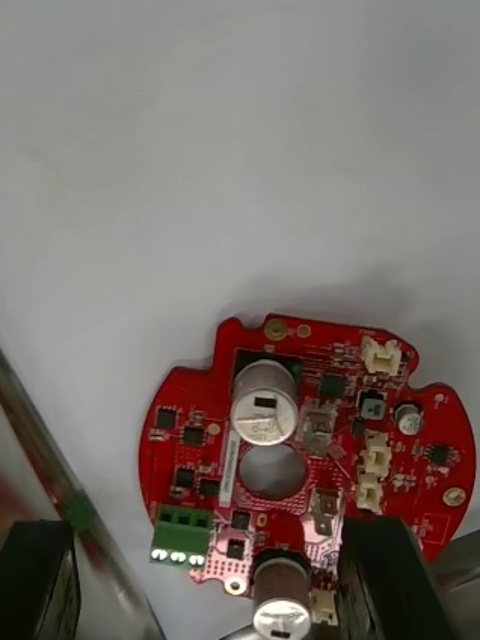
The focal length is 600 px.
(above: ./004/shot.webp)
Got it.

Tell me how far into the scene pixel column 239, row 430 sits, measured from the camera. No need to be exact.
Maybe 143 mm.
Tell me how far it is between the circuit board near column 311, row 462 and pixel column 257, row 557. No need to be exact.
About 36 mm.
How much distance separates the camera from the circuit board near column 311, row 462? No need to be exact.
The circuit board near column 311, row 462 sits about 166 mm away.
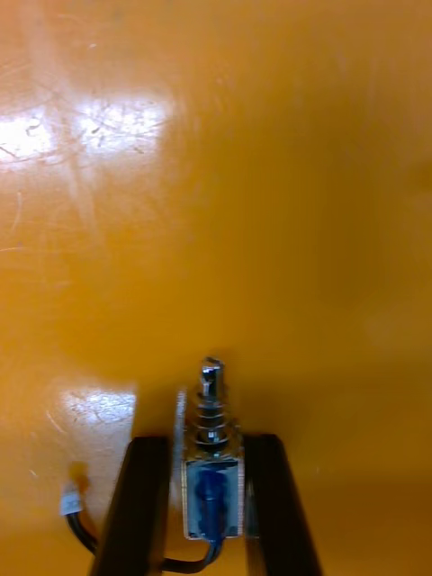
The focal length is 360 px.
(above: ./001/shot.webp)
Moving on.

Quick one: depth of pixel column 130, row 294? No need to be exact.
About 82 mm from the camera.
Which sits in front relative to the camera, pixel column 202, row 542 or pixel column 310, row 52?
That would be pixel column 310, row 52.
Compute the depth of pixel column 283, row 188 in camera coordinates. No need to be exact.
About 75 mm from the camera.
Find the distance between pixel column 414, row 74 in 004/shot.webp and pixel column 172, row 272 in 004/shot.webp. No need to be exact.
roughly 75 mm
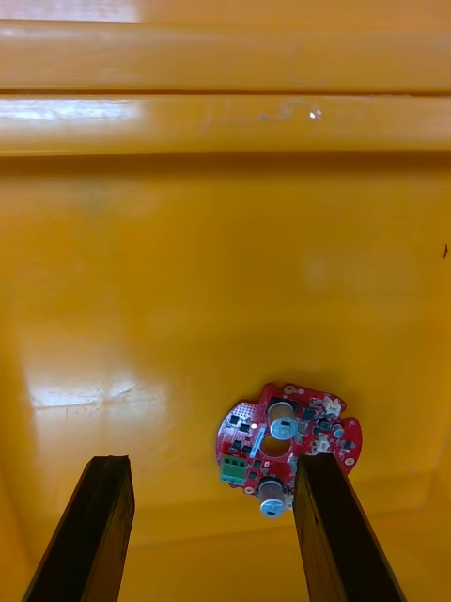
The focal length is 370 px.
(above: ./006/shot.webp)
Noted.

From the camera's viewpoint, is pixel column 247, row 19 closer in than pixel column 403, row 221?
yes
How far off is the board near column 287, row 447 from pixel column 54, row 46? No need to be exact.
Roughly 231 mm.
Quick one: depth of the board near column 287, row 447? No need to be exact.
That's 234 mm.
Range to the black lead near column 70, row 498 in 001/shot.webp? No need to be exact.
Close to 103 mm.
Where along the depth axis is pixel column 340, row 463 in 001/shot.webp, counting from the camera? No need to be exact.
Roughly 102 mm.
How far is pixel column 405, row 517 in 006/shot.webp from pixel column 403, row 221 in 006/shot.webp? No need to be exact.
About 236 mm.
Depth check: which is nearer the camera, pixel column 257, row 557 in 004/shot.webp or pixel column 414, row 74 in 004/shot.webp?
Pixel column 414, row 74 in 004/shot.webp is closest.
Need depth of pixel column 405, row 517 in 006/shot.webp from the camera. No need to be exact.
283 mm.
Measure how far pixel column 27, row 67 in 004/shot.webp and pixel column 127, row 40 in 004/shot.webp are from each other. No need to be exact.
About 23 mm apart.
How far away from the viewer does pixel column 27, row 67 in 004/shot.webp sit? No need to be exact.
That's 123 mm.
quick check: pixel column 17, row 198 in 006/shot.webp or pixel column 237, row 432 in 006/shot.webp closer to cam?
Pixel column 17, row 198 in 006/shot.webp.
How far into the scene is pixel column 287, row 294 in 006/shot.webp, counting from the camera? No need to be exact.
Estimated at 198 mm.
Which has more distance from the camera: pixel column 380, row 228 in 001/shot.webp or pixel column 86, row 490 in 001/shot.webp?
Pixel column 86, row 490 in 001/shot.webp is further away.
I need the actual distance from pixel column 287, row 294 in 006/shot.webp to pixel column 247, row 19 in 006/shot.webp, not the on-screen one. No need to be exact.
About 125 mm.
